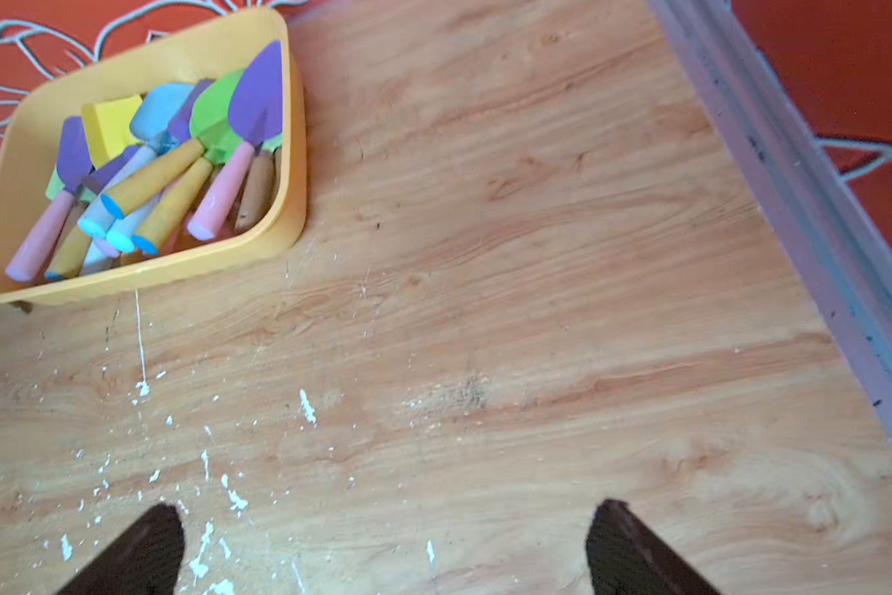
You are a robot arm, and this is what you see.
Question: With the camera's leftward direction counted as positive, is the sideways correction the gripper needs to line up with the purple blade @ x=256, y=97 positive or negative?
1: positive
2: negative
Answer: 1

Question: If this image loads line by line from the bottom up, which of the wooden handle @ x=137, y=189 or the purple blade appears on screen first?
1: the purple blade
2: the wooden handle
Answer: 2

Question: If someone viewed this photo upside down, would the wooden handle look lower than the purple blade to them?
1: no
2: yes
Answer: 1

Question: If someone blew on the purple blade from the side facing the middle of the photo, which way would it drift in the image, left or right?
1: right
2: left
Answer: 2

